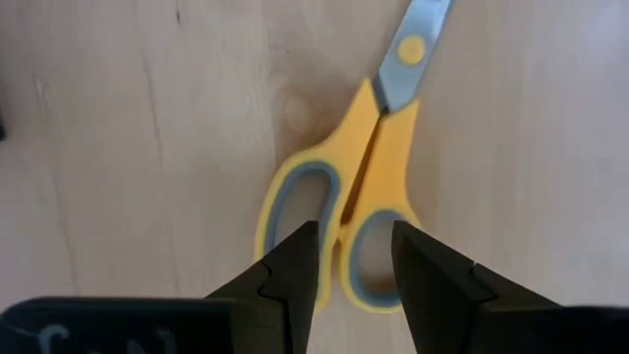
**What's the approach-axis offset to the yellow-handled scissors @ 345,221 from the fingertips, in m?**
0.016

